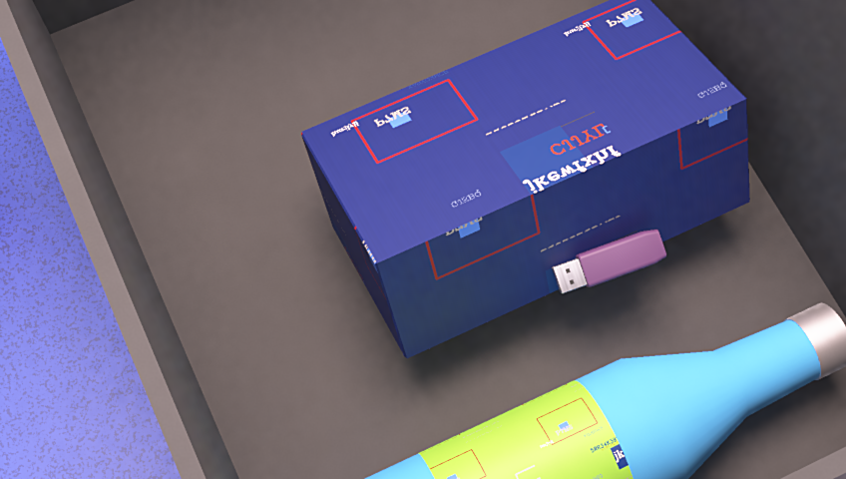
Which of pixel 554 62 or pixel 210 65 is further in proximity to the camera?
pixel 210 65

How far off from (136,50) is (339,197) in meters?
0.182

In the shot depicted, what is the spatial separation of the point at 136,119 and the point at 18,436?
0.551ft

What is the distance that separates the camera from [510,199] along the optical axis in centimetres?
59.4

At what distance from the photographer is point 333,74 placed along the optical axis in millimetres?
726

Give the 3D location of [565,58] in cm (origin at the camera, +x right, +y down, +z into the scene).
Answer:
(6.5, -8.2, 64.9)

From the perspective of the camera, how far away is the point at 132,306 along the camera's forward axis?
44.9 centimetres

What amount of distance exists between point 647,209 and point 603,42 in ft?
0.267

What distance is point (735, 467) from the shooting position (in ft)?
2.113

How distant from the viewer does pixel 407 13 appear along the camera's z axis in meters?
0.739

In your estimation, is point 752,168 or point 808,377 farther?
point 752,168

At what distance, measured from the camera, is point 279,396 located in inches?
26.06

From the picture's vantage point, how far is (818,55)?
0.585m

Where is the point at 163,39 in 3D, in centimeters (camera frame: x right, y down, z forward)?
(-13.4, -10.3, 73.6)

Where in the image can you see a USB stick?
[610,260]

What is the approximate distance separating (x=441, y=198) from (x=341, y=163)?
0.054 metres

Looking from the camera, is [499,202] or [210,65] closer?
[499,202]

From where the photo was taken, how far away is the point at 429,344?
2.064ft
